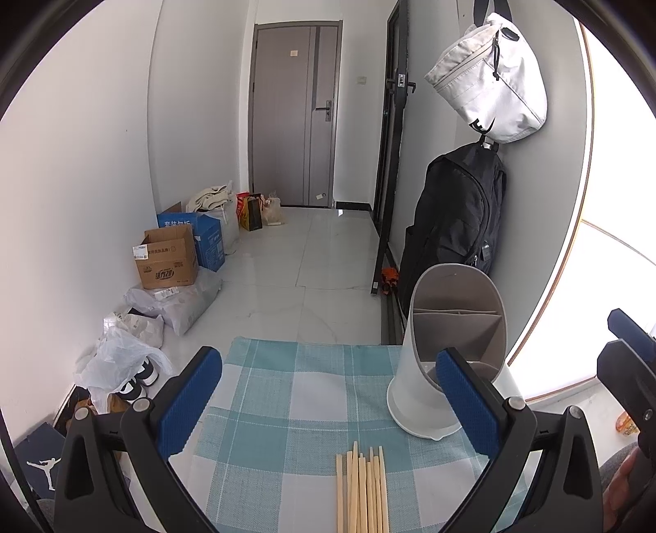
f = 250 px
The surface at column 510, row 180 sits 40.4 cm from the camera.
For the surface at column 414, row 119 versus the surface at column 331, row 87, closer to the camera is the surface at column 414, row 119.
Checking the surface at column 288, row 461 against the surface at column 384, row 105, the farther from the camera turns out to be the surface at column 384, row 105.
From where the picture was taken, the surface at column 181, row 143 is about 116.4 cm away.
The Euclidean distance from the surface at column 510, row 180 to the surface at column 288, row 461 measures 62.2 cm.
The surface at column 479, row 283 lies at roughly 24.2 cm from the camera.
